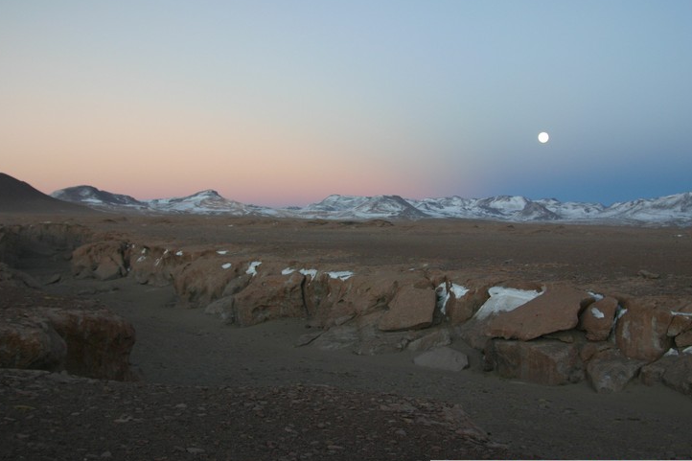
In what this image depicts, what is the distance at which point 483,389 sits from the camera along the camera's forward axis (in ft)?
31.3

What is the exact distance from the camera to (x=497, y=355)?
10.5 meters

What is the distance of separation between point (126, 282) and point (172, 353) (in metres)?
13.5

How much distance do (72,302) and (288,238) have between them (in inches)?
810

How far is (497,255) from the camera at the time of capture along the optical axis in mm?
18564

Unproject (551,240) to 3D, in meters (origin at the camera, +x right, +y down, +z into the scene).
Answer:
(10.47, 0.50, 28.89)

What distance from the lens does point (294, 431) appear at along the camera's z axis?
5.06 metres

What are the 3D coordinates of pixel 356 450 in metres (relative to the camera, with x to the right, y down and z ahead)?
(0.08, 1.84, 4.70)

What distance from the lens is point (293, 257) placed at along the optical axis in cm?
1920

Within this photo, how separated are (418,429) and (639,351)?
598 cm

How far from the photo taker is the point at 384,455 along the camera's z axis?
4637 mm

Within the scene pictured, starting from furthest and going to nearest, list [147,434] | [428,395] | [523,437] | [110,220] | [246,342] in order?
[110,220] > [246,342] > [428,395] > [523,437] > [147,434]

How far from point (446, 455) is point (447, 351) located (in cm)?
665

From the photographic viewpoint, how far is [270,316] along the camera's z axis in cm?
1554

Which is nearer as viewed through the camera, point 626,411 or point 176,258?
point 626,411

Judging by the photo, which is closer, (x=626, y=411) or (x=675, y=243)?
(x=626, y=411)

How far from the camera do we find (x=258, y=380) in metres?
10.3

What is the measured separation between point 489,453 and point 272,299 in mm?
11420

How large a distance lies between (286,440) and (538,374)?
6.39m

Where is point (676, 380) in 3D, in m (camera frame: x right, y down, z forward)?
(5.05, 2.30, 8.68)

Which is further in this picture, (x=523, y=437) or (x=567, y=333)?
(x=567, y=333)

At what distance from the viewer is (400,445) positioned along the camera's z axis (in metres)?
4.88

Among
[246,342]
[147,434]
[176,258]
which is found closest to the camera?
[147,434]
